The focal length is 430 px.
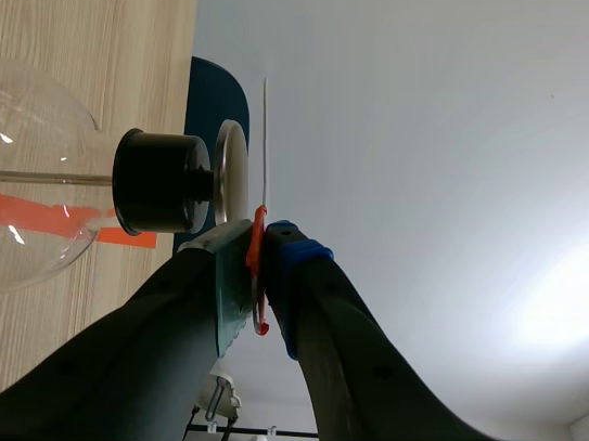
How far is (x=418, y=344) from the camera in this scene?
1841 mm

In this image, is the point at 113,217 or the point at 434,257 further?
the point at 434,257

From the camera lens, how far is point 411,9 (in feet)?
2.96

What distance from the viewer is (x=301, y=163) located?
47.00 inches

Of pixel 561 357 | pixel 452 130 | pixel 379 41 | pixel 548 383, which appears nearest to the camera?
pixel 379 41

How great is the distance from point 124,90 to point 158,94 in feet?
0.29

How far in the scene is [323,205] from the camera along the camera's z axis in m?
1.30

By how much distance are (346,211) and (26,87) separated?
3.868 ft

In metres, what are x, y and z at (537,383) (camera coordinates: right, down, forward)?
(1.182, 0.792, 2.016)

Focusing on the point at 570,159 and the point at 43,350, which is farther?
the point at 570,159

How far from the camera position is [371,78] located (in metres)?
1.01

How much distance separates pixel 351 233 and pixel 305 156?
0.33m

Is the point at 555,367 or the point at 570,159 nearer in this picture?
the point at 570,159

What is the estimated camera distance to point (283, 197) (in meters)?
1.28

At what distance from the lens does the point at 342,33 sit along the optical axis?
94.6cm

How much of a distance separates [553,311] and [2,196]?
1.85 metres

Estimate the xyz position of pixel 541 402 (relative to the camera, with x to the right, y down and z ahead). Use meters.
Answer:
(1.300, 0.959, 2.177)

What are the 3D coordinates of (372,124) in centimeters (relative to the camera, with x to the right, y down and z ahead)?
(20.2, -24.9, 109.5)

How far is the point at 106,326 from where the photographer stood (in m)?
0.07

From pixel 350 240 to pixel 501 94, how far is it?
61.8 cm

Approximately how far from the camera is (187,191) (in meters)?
0.14

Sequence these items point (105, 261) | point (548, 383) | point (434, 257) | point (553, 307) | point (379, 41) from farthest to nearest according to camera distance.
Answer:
1. point (548, 383)
2. point (553, 307)
3. point (434, 257)
4. point (379, 41)
5. point (105, 261)

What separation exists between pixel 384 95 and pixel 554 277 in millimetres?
945
